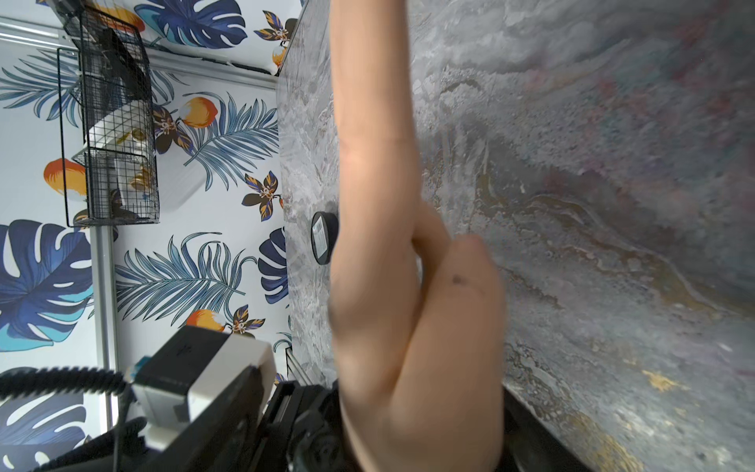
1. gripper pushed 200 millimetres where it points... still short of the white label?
yes
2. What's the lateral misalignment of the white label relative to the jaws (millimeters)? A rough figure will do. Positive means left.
81
